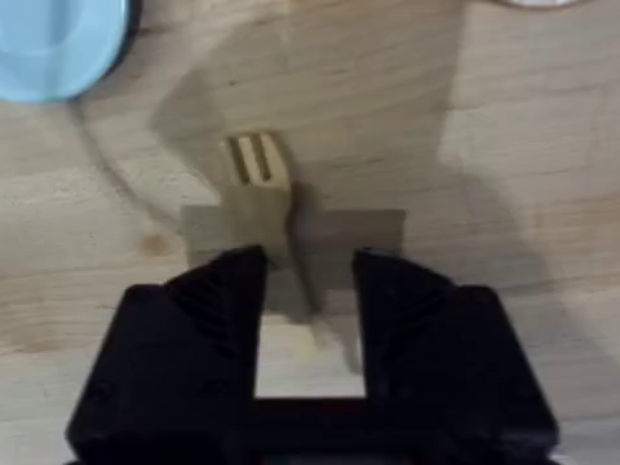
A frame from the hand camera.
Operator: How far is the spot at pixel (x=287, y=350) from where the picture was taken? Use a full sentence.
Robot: Looking through the camera, the spot at pixel (x=287, y=350) is about 9.3 in away.
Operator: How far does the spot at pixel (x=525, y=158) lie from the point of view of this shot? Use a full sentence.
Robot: The camera's distance to the spot at pixel (x=525, y=158) comes out to 7.2 in.
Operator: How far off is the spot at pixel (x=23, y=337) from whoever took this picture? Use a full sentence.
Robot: The distance between the lens and the spot at pixel (x=23, y=337) is 9.2 in.
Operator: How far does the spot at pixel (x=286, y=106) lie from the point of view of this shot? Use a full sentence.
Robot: The spot at pixel (x=286, y=106) appears at a camera distance of 6.9 in.
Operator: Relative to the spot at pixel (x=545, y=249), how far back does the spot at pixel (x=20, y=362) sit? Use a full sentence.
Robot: The extra depth of the spot at pixel (x=20, y=362) over the spot at pixel (x=545, y=249) is 1.5 in.
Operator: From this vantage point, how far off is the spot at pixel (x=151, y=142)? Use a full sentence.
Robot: The distance between the lens and the spot at pixel (x=151, y=142) is 7.2 in.
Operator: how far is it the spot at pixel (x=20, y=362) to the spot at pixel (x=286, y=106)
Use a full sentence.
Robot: The spot at pixel (x=20, y=362) and the spot at pixel (x=286, y=106) sit about 7.6 in from each other.
